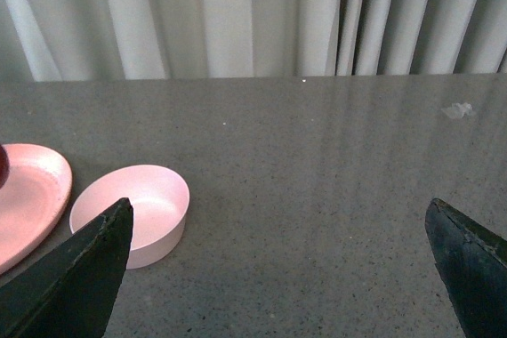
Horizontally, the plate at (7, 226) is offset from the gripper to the left.
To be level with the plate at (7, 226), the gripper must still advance 0.205 m.
